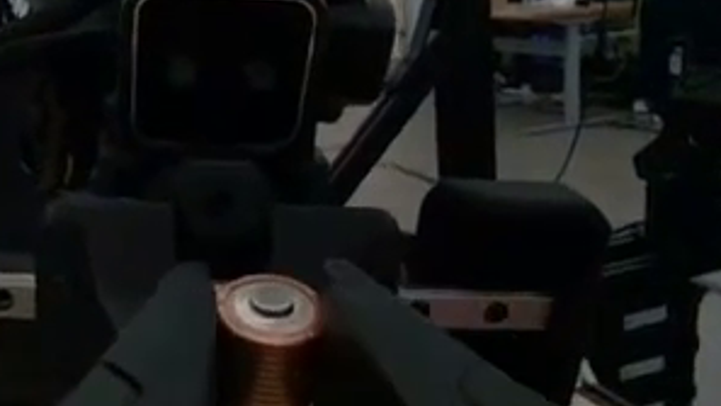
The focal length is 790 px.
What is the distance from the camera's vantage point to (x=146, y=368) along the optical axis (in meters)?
0.072

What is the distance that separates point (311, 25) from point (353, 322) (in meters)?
0.118

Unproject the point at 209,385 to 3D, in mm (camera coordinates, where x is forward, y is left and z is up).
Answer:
(74, 14, -17)

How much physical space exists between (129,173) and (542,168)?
394.1cm

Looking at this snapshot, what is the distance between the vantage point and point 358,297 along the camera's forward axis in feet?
0.310

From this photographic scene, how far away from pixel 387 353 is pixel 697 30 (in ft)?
2.518

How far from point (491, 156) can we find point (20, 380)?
50.4 centimetres

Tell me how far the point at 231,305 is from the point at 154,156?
0.112 m

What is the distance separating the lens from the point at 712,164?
0.749 metres

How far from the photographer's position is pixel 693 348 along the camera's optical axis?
75.0 centimetres

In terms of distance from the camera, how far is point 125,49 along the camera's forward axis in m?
0.183

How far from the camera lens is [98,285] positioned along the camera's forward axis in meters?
0.157

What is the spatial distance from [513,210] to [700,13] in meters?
0.648

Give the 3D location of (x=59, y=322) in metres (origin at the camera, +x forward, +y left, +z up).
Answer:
(0.164, 0.066, -0.026)

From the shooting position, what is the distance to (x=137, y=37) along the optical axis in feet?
0.592

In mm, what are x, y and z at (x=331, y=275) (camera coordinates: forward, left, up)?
(101, 4, -9)

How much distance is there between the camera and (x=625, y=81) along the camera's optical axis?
5342mm

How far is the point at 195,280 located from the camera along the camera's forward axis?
9.7cm
